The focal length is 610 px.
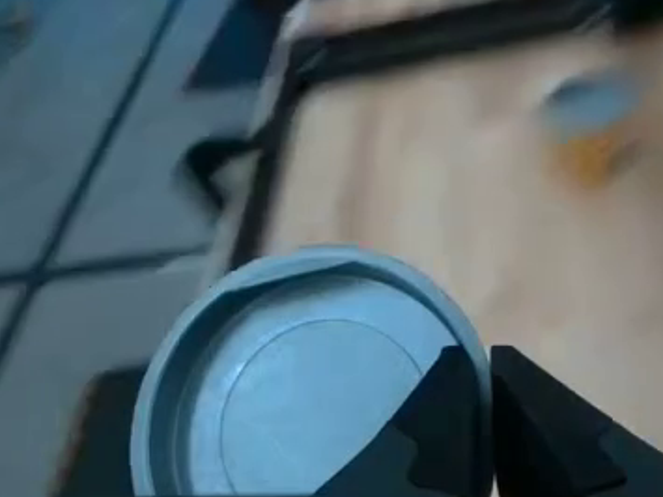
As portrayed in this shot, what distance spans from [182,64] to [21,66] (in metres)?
0.96

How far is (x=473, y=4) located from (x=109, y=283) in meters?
1.49

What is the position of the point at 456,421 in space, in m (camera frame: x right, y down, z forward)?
(0.016, 0.022, 0.073)

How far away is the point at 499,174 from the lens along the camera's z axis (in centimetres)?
48.6

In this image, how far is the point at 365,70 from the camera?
2.073 ft

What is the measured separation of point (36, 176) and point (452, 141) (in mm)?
2157

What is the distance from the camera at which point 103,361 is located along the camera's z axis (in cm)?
166.0

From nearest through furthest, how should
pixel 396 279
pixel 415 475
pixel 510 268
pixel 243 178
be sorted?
1. pixel 415 475
2. pixel 396 279
3. pixel 510 268
4. pixel 243 178

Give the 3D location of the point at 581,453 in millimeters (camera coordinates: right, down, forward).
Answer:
(28, 23, 63)

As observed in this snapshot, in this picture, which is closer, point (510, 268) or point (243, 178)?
point (510, 268)

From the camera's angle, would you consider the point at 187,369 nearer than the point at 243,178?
Yes

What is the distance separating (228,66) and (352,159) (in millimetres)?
1926

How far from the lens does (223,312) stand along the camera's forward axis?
0.13 m

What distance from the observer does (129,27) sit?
2.85m

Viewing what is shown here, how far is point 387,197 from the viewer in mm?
518

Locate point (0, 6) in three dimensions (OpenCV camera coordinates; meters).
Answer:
(-1.688, -1.251, 3.459)

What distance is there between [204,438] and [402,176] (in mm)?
424

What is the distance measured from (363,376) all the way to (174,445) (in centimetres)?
4.0

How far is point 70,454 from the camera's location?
151.5cm

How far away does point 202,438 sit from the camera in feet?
0.41

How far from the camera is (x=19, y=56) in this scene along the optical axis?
3.05 metres

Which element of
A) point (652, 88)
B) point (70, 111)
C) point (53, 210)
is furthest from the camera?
point (70, 111)

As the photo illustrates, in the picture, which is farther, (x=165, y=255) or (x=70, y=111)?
(x=70, y=111)
